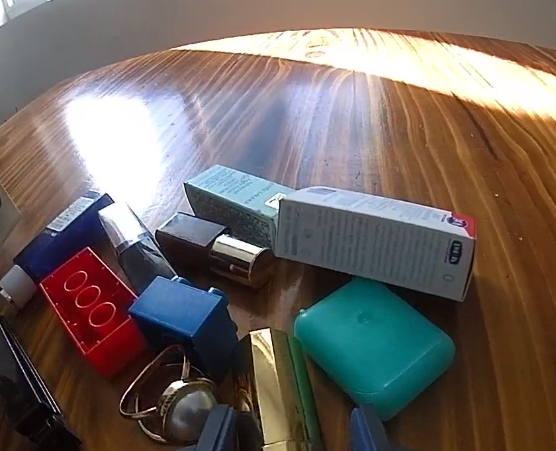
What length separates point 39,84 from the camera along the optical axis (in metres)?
1.313

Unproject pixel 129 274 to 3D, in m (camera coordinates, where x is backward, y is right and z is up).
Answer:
(-0.170, -0.065, -0.020)

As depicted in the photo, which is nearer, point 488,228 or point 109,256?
point 488,228

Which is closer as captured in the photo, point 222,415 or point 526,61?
point 222,415

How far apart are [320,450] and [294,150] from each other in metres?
0.210

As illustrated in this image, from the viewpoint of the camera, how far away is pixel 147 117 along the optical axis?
0.389 meters

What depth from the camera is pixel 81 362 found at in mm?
158

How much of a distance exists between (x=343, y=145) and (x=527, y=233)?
0.443 ft

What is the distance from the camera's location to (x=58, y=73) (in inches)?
50.40

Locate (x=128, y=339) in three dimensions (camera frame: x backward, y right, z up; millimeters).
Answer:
(-143, -57, -41)

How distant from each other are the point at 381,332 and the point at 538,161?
0.204 metres

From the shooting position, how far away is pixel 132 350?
145 millimetres

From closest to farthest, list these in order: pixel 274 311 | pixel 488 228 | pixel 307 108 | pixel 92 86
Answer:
1. pixel 274 311
2. pixel 488 228
3. pixel 307 108
4. pixel 92 86

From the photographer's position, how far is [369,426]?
0.301ft

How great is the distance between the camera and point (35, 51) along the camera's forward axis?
1.237 m

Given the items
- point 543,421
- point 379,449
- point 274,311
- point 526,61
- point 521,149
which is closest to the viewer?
point 379,449

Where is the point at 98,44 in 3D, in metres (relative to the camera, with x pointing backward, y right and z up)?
(-1.212, -0.606, 0.653)

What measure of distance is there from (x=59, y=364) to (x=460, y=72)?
1.489ft

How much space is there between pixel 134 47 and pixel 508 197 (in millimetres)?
1307

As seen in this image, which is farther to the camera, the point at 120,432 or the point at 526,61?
the point at 526,61

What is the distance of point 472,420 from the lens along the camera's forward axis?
11.4 centimetres

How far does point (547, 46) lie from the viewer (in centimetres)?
94.9

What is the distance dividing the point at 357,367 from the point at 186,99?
0.361m
